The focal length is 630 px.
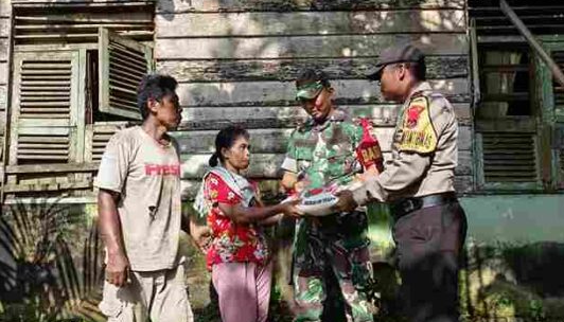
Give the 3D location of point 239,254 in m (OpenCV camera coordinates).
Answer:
(-0.24, 0.53, 3.57)

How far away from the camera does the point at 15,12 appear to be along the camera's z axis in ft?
18.6

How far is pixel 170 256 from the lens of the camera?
3337mm

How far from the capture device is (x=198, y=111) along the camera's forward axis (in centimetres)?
549

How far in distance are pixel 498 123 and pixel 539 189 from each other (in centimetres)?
66

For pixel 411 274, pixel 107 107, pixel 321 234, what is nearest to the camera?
pixel 411 274

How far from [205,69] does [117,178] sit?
2.46 metres

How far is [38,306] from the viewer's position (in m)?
5.20

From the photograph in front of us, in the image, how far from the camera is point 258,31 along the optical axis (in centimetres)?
556

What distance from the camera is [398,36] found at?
5522mm

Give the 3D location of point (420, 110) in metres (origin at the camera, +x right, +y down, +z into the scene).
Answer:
(0.67, -0.24, 3.07)

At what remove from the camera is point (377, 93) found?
5483 mm

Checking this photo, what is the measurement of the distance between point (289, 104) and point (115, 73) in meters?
1.49

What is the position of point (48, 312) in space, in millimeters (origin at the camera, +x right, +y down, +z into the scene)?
(-1910, 1243, 5151)

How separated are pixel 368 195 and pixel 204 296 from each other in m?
2.46

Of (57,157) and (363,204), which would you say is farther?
(57,157)

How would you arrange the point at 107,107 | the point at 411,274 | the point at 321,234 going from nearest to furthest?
the point at 411,274
the point at 321,234
the point at 107,107

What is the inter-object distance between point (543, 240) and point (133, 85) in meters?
3.73

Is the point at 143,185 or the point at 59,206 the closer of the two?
the point at 143,185

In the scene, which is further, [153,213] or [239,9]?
[239,9]

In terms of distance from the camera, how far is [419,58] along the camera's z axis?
3.27 metres

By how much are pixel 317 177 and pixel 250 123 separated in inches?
67.6

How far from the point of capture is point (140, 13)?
5710 millimetres
